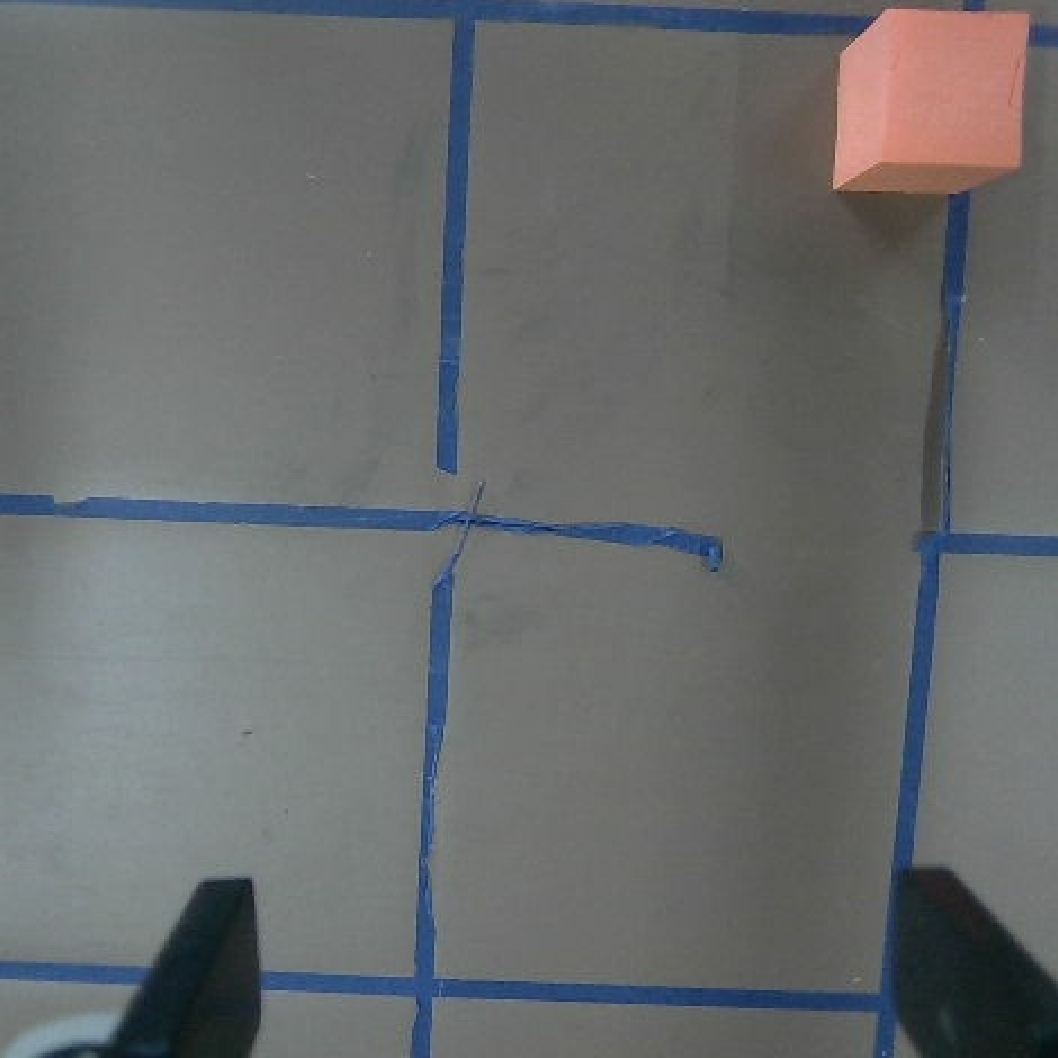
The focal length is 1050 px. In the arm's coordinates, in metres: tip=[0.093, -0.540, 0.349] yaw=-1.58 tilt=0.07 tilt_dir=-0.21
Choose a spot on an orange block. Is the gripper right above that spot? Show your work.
Orange block: at (928, 88)
Going straight down, the gripper lands at: (513, 611)
Gap right in the picture ≈ 0.175 m
Gap up in the picture ≈ 0.221 m
Picture right, in the arm's axes = (cos(yaw), sin(yaw)) = (cos(-1.58), sin(-1.58)) = (-0.009, -1.000)
Picture up, in the arm's axes = (-sin(yaw), cos(yaw)) = (1.000, -0.009)
Move = gap right · picture right + gap up · picture up = 0.175 · (-0.009, -1.000) + 0.221 · (1.000, -0.009) = (0.219, -0.177) m
Target = tip + move = (0.093, -0.540) + (0.219, -0.177) = (0.312, -0.717) m
Length of the move = √(0.219² + (-0.177)²) = 0.282 m
Lined up (within 0.02 m)? 0.282 ≥ 0.02, so no
